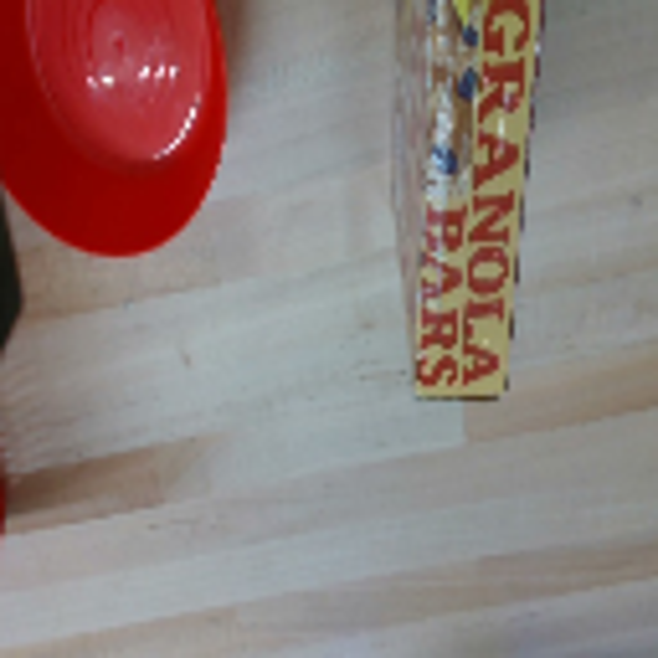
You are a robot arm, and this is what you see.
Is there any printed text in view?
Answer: Yes, there is.
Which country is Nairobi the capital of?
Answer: Nairobi is the capital of Kenya.
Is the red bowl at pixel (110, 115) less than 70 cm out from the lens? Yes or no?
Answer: Yes
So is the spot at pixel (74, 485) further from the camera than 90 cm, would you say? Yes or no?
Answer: No
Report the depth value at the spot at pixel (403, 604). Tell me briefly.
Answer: I'd estimate 44.5 cm.
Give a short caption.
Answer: A shiny item and some packaging seen from above.
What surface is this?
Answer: It is a light wooden surface with visible planks.
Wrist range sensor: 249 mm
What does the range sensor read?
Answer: 249 mm
